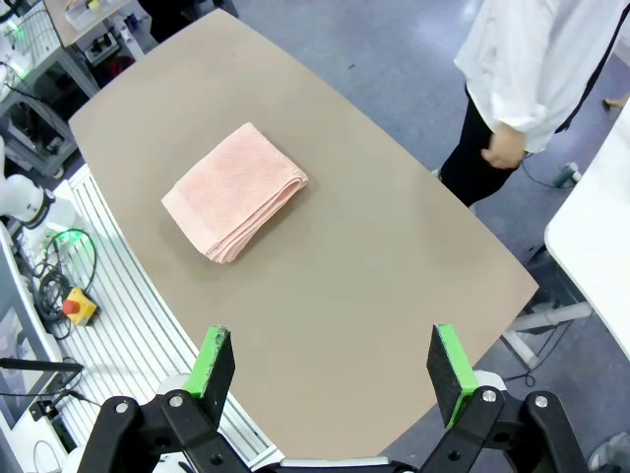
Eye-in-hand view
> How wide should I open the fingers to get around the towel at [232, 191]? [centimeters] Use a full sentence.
For the towel at [232, 191], the width is 24.5cm.
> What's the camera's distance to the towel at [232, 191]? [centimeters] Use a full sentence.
The range from the camera to the towel at [232, 191] is 67.4cm.
